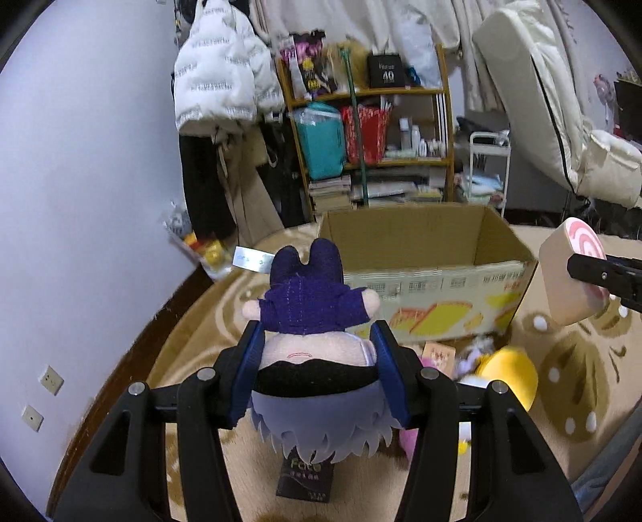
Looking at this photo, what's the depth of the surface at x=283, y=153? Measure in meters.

That's 1.140 meters.

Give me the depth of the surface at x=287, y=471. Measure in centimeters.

Approximately 15.8 centimeters.

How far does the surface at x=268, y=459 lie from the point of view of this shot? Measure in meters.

Its depth is about 0.185 meters.

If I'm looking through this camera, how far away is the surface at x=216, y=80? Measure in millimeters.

Estimated at 581 millimeters.

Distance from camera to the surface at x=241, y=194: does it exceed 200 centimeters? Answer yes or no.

No.

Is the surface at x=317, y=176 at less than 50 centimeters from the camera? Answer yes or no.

No.

